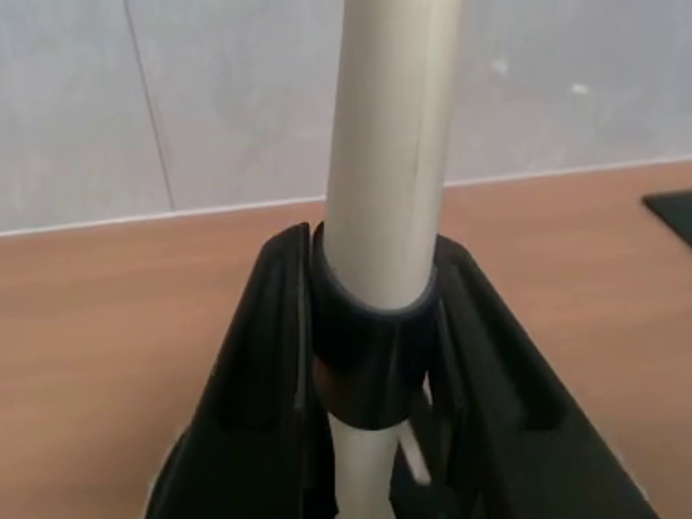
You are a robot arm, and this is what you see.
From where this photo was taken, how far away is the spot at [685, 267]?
Its depth is about 619 millimetres.

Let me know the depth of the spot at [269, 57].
Depth: 622 millimetres.

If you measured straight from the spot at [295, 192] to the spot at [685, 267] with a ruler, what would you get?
Close to 429 millimetres.

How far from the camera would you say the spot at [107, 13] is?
568 millimetres or so.

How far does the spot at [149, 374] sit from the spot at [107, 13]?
~346 millimetres

